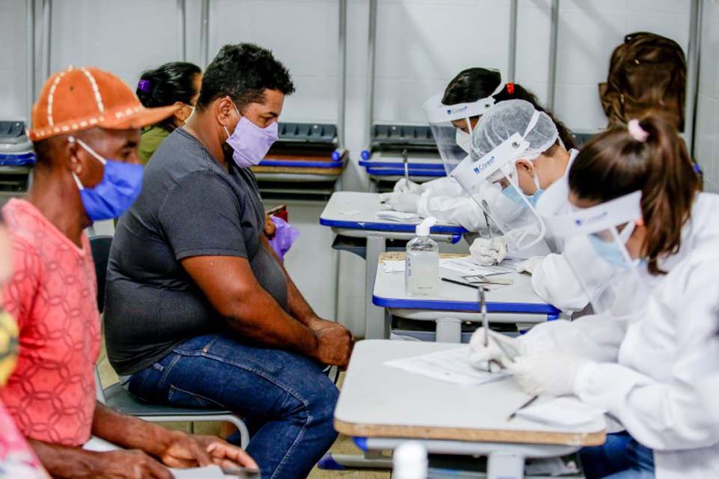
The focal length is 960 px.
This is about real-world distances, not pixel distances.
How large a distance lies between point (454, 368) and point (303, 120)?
296cm

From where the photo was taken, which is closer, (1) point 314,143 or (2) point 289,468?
(2) point 289,468

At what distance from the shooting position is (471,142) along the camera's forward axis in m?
2.98

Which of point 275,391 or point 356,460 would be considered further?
point 356,460

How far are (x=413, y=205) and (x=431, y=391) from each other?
205cm

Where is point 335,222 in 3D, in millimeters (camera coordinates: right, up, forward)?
(-87, 62, 3541)

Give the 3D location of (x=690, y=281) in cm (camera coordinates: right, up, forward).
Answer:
(56, -7, 162)

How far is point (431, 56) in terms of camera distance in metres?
4.60

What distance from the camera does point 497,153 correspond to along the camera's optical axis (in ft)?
9.11

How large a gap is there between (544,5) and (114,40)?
2.07m

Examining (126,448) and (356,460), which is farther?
(356,460)

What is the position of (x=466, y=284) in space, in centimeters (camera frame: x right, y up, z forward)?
(29, -12, 263)

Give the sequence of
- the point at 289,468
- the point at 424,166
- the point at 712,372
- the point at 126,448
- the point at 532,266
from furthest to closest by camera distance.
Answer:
the point at 424,166 → the point at 532,266 → the point at 289,468 → the point at 126,448 → the point at 712,372

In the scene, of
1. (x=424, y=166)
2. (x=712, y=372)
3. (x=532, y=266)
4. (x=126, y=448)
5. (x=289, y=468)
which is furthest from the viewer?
(x=424, y=166)

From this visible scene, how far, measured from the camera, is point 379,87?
4652mm

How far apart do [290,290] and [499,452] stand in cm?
137

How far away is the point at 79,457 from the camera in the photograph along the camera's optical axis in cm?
160

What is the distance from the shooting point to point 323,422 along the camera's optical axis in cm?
234

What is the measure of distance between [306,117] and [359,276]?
82 cm

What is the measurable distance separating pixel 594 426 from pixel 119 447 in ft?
2.85

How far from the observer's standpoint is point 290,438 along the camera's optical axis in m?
2.31

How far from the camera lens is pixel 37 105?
1588mm

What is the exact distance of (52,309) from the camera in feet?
5.02
